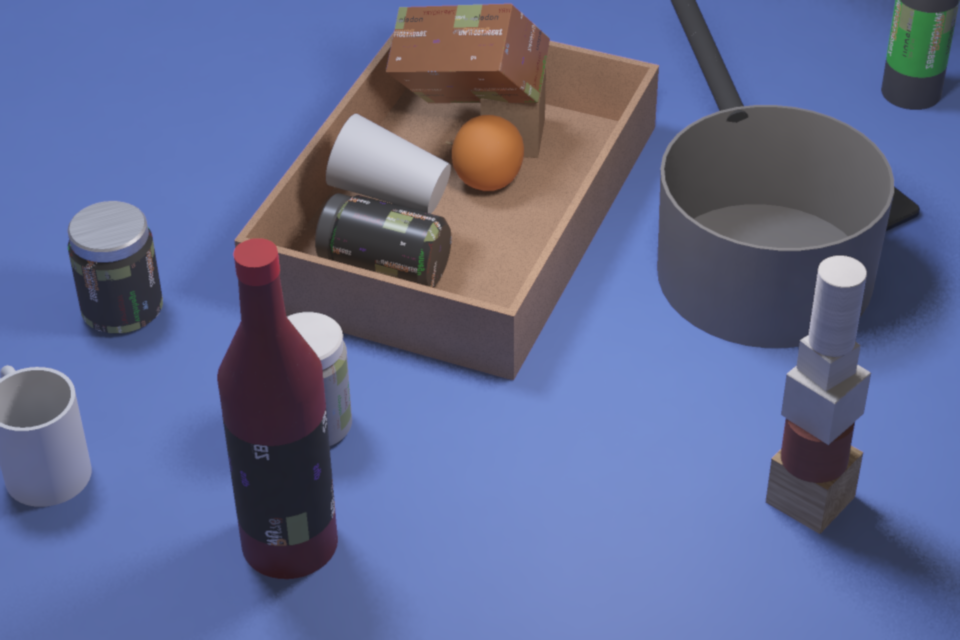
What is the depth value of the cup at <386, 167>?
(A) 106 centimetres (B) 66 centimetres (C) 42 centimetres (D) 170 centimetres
D
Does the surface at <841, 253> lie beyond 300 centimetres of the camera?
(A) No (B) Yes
A
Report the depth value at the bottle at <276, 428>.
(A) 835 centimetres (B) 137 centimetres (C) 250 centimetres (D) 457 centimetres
B
